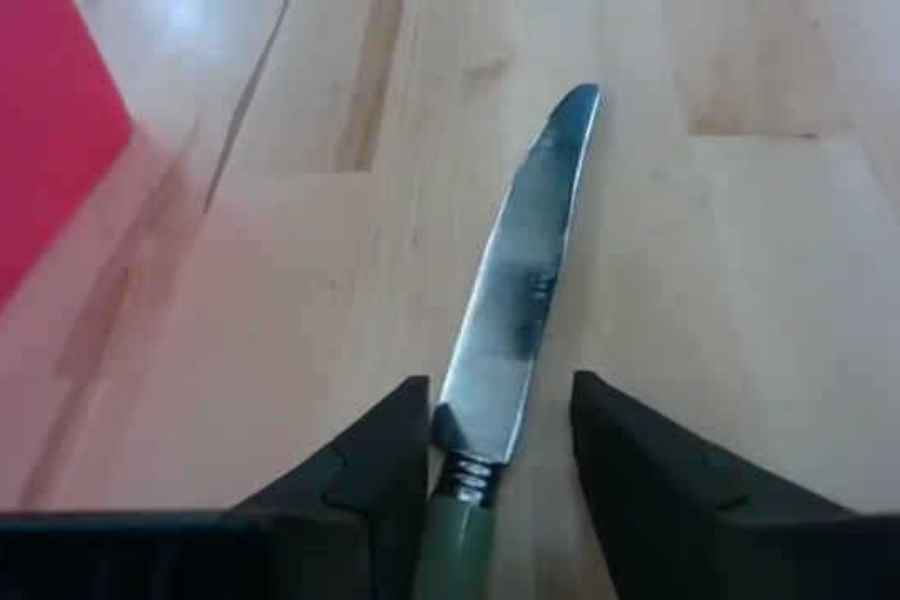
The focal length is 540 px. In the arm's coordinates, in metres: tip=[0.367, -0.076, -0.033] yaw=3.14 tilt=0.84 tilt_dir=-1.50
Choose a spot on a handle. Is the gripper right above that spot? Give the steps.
Handle: pixel (457, 525)
Where the gripper would land: (502, 399)
Gap right in the picture ≈ -0.009 m
Gap up in the picture ≈ -0.025 m
Picture right, in the arm's axes = (cos(yaw), sin(yaw)) = (cos(3.14), sin(3.14)) = (-1.000, 0.002)
Picture up, in the arm's axes = (-sin(yaw), cos(yaw)) = (-0.002, -1.000)
Move = gap right * picture right + gap up * picture up = -0.009 * (-1.000, 0.002) + (-0.025) * (-0.002, -1.000) = (0.009, 0.025) m
Goal = tip + move = (0.367, -0.076) + (0.009, 0.025) = (0.376, -0.051) m
Length of the move = sqrt(0.009^2 + 0.025^2) = 0.027 m
Lined up (within 0.02 m)? 0.027 >= 0.02, so no
